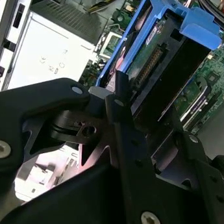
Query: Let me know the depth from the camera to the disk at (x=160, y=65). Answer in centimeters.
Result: 13.1 cm.
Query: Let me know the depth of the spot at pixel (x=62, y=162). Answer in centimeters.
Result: 58.6 cm.
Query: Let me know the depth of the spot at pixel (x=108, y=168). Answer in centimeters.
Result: 8.3 cm.
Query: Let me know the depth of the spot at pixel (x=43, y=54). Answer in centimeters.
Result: 30.4 cm.
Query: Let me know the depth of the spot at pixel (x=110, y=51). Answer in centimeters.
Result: 44.1 cm.
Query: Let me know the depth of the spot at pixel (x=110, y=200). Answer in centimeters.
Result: 7.3 cm.
